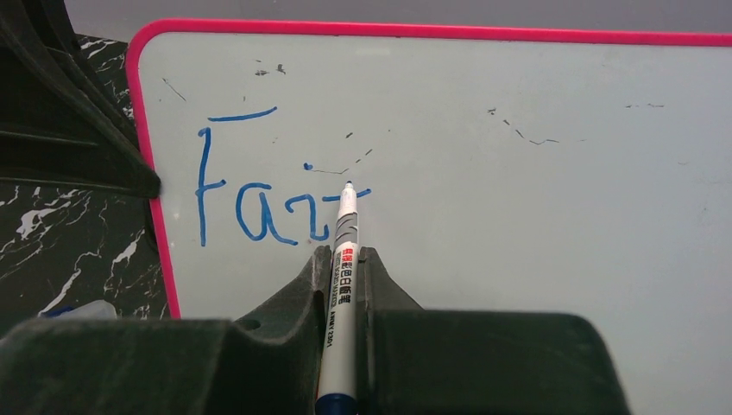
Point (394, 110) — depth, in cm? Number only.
19.0
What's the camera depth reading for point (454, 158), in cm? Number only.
19.9
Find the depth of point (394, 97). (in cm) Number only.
18.8
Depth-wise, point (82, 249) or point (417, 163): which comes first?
point (417, 163)
